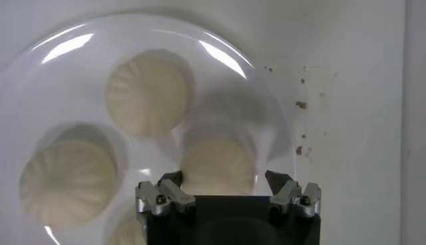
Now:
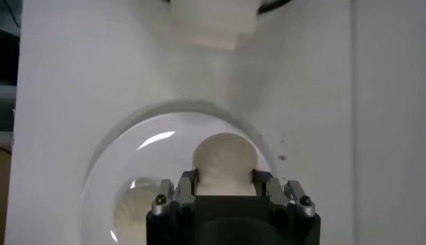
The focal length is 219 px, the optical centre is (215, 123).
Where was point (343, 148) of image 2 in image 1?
[400, 94]
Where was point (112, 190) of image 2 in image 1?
[29, 146]
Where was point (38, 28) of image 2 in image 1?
out of view
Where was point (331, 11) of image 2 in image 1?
out of view
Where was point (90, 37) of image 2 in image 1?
out of view
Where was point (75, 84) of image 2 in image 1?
out of view
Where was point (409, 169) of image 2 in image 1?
out of view
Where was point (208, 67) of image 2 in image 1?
out of view
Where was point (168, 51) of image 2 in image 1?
out of view
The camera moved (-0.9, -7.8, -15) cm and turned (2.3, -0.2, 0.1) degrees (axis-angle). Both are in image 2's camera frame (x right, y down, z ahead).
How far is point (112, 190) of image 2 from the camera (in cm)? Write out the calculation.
Same point in image 1: (29, 146)
Lens distortion: small
With the camera's turn undone = (29, 146) rotated by (-2.3, 0.2, -0.1) degrees = (29, 155)
Parallax in x = 29 - 112 = -83 px
Pixels from centre = 29 - 215 = -186 px
Depth = (focal length * move right - pixels from centre * move ahead) / parallax = (219 * (-0.9) - (-186) * (-15)) / (-83) = (-197.1 - 2790) / (-83) = -2987.1 / (-83) = 36.0 cm
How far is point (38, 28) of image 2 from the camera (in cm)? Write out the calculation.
Same point in image 1: out of view, so can't triangulate
Depth by eye ≈ 36.2 cm
